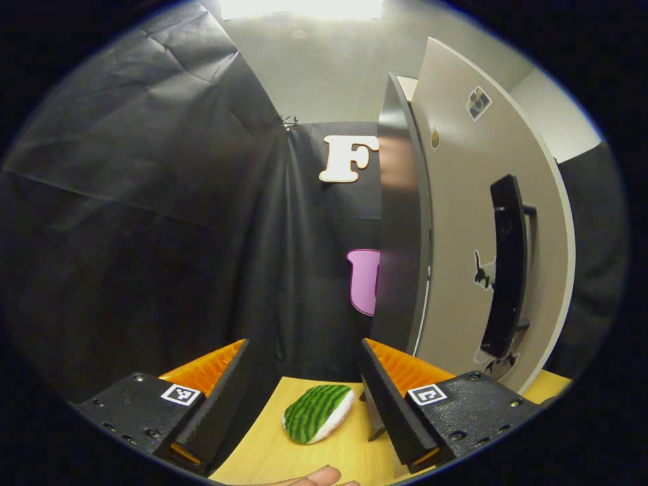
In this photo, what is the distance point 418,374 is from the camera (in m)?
0.086

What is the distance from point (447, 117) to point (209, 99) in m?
0.508

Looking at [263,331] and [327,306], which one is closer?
[263,331]

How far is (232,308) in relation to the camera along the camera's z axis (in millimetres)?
619

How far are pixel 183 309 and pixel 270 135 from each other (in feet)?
2.667

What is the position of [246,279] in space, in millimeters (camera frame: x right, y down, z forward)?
(-280, 149, 731)

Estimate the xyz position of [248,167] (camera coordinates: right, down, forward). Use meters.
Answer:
(-0.246, -0.287, 0.647)

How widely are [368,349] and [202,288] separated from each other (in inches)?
17.73

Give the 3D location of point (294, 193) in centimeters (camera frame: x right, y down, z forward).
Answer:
(-13.3, -26.1, 96.6)

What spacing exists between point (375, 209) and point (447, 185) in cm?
61.2

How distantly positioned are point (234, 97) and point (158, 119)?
0.334 metres

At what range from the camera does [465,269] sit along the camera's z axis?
0.748 feet

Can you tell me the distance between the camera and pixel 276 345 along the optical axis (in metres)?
0.856

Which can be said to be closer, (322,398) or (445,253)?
(445,253)

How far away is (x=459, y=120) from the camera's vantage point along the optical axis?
20.8cm

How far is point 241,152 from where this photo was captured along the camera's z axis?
57.6cm

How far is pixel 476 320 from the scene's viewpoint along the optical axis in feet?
0.597

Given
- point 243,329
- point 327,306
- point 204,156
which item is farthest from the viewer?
point 327,306

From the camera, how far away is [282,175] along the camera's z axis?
952 mm

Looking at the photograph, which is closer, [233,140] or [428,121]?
[428,121]

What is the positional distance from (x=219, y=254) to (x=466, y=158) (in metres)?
0.576

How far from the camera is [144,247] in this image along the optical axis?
26.6cm

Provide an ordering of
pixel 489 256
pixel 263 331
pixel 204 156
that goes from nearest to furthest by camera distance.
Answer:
1. pixel 489 256
2. pixel 204 156
3. pixel 263 331
